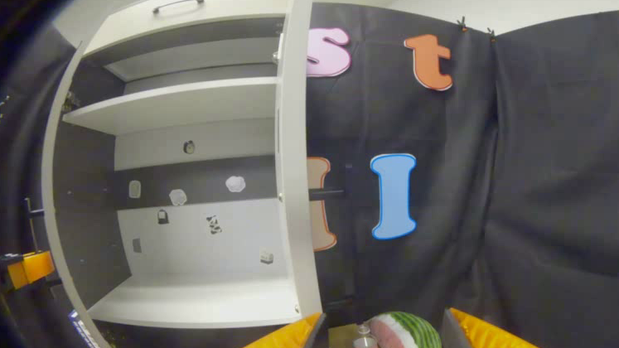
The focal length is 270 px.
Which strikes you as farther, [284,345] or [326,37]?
[326,37]

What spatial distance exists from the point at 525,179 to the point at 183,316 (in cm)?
86.9

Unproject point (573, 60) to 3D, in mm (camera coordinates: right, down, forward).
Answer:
(669, -412, 387)

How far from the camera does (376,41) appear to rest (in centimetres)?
68.7

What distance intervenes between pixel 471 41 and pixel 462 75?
19.8 cm

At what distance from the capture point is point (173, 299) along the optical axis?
0.421 meters

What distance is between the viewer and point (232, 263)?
0.543 m

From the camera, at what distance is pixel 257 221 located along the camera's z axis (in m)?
0.557

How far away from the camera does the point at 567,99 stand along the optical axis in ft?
1.389

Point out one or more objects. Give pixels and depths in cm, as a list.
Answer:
- watermelon slice (409,341): 42.2 cm
- shoe cabinet (197,149): 55.5 cm

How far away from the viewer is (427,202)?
0.669m

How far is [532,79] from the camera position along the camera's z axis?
0.537 m

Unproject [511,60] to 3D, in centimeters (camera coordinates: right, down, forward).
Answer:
(61.6, -46.4, 61.3)

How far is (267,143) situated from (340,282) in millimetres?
444

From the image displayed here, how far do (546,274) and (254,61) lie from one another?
3.020 feet

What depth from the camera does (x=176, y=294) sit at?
44.0 cm

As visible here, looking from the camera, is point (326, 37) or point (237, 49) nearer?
point (237, 49)

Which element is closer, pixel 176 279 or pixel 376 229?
pixel 176 279
